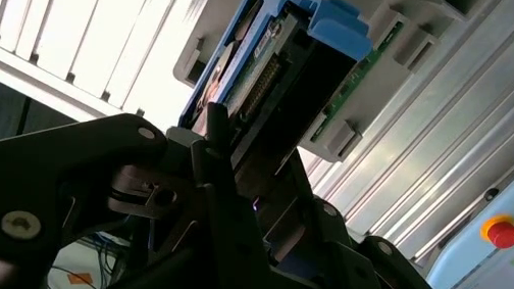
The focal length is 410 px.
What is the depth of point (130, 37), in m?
0.396
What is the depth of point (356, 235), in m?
0.509
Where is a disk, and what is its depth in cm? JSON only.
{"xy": [295, 56], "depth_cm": 12.6}
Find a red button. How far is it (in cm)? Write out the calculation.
Pixel: (503, 234)
Endpoints: (491, 217), (508, 247)
Size in the image = sqrt((508 - 491)^2 + (247 - 217)^2) = 34 px
Actual size: about 3.6 cm
Depth = focal length * actual size / size in the image = 410 * 3.6 / 34 = 43.4 cm
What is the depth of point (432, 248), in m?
0.514
